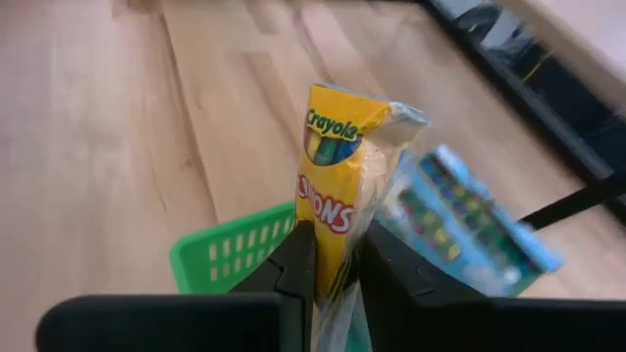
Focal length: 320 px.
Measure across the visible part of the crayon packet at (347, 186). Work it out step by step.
True size: about 6.8 cm
Endpoints: (313, 323), (371, 97)
Apparent size = sqrt((371 - 313)^2 + (323 - 97)^2) = 233 px
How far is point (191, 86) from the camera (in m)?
0.276
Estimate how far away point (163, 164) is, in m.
0.227
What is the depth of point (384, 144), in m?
0.088
